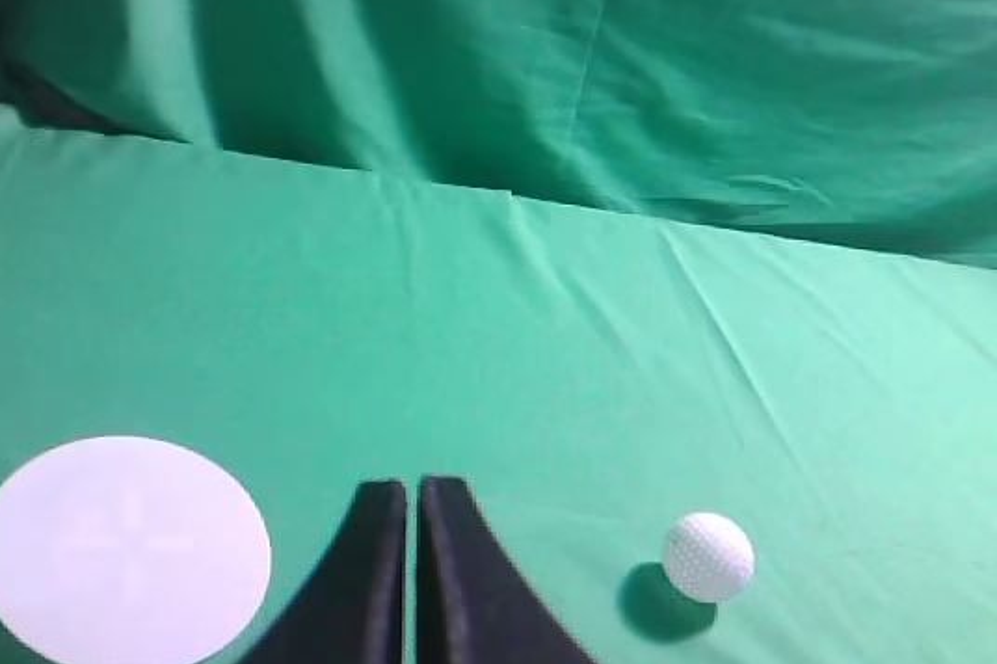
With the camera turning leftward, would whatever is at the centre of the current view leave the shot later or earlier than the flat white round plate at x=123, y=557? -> Earlier
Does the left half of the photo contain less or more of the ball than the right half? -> Less
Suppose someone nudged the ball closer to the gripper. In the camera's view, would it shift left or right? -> Left
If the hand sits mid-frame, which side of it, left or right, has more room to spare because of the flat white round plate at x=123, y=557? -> Right
